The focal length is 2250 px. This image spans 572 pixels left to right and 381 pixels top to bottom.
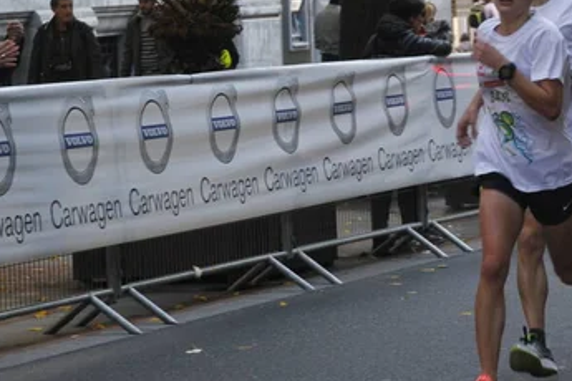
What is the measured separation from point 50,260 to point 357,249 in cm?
411

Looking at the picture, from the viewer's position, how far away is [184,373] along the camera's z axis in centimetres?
1029

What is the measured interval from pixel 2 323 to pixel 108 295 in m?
0.66

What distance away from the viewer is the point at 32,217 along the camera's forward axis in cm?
1114

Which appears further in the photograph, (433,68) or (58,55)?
(58,55)

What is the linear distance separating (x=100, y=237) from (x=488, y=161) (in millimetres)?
3195

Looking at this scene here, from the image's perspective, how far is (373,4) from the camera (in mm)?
17280

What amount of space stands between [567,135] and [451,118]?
5656mm

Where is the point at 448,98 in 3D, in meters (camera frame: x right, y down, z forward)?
(1.09, -0.61, 14.98)

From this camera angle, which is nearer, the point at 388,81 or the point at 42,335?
the point at 42,335

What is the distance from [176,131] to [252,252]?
4.71 feet

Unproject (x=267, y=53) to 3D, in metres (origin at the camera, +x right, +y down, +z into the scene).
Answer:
(-0.25, -1.90, 31.28)

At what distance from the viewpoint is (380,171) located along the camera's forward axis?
14.2 meters

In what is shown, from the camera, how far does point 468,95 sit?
15.2 meters

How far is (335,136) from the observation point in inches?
539

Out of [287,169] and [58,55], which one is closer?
[287,169]

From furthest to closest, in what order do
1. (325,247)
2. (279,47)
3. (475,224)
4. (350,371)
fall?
(279,47) > (475,224) > (325,247) > (350,371)

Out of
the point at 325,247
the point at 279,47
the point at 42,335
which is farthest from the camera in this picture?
the point at 279,47

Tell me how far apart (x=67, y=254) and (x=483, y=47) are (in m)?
3.48

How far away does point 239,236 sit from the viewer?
1328 cm

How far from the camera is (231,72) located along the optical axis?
12.8m

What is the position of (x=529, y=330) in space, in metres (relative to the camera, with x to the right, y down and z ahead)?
(1.01, 0.58, 9.29)

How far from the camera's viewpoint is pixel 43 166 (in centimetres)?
1119
